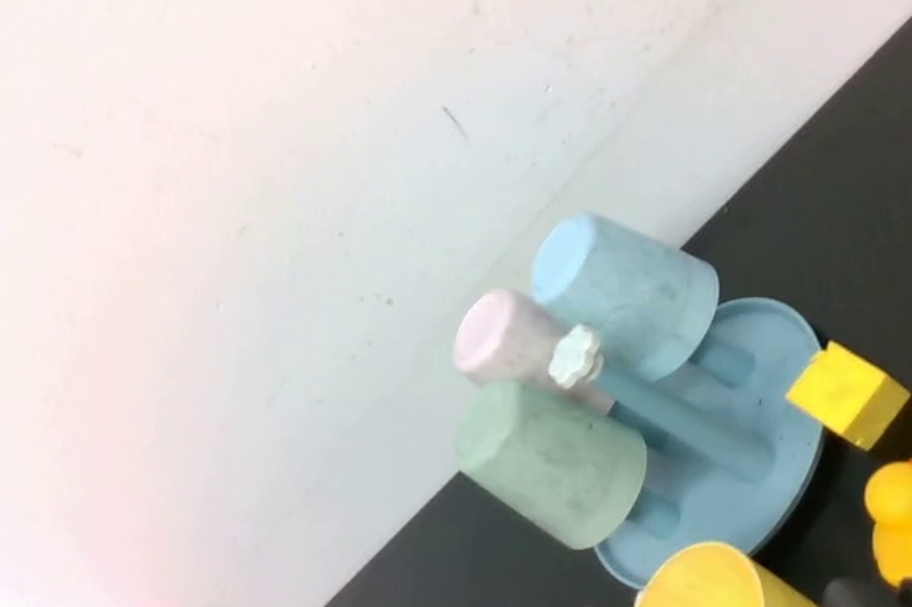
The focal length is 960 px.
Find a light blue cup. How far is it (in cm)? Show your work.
Pixel: (647, 296)
Endpoints: (539, 252), (704, 335)
Apparent size = √((704 - 539)² + (335 - 252)²) = 185 px
Physical size ≈ 8.5 cm
Distance = focal length · physical size / apparent size = 960 · 8.5 / 185 = 44.1 cm
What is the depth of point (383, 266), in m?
0.57
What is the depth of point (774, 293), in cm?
48.3
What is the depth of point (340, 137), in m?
0.51
